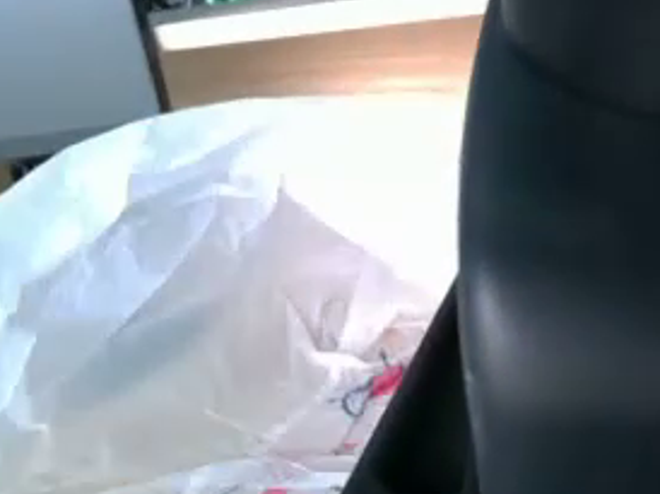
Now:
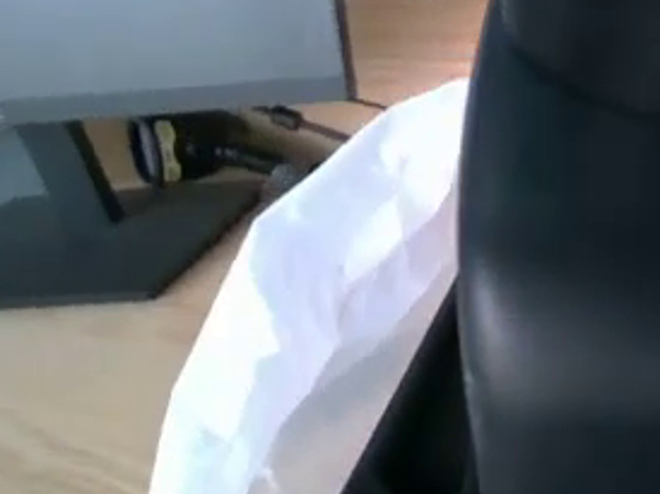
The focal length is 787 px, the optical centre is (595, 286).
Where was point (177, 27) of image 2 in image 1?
[14, 84]
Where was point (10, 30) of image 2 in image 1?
out of view
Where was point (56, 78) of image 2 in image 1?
out of view
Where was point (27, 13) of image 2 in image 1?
out of view
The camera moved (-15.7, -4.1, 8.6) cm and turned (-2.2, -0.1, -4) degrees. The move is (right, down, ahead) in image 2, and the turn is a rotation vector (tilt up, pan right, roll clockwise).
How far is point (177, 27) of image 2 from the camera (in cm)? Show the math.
Same point in image 1: (14, 84)
Lens distortion: too large to triangulate
Depth ≈ 47.7 cm
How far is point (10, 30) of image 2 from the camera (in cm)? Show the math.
Same point in image 1: out of view, so can't triangulate
Depth ≈ 49.8 cm
